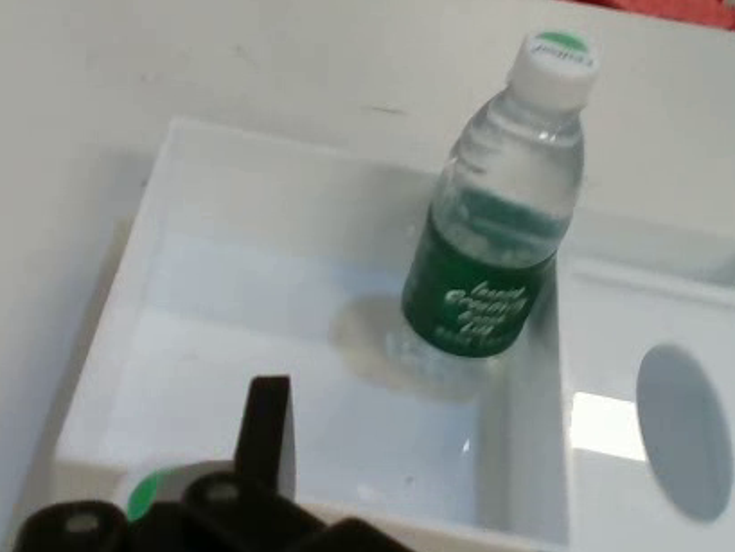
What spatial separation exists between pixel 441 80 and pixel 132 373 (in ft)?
1.028

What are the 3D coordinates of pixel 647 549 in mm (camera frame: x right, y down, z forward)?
(105, 102, 422)

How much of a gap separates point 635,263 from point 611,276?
0.061 meters

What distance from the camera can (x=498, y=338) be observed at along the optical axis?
0.509 meters

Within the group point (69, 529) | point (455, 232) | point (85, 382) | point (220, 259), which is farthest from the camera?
point (220, 259)

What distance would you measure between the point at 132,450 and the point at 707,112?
18.46 inches

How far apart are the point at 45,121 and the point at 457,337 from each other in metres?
0.281

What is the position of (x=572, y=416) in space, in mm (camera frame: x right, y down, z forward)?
(84, 57, 453)

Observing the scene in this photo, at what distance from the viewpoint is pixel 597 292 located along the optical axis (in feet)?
1.654

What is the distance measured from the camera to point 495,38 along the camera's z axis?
762mm

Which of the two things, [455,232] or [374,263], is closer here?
[455,232]

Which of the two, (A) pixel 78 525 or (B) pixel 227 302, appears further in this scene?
(B) pixel 227 302

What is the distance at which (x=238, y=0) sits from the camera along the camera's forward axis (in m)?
0.735

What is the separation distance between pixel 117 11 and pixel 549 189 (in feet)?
1.228

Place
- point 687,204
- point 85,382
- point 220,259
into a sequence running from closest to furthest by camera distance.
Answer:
point 85,382 < point 220,259 < point 687,204

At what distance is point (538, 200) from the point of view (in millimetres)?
450

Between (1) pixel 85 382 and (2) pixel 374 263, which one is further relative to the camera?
(2) pixel 374 263

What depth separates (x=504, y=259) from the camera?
0.471 m

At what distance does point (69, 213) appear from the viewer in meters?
0.579

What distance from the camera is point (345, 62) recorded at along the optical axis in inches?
28.08

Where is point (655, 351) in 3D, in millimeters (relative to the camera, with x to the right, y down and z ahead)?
(128, 33, 495)

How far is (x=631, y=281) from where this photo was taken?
511 millimetres

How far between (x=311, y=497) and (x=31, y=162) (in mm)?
252
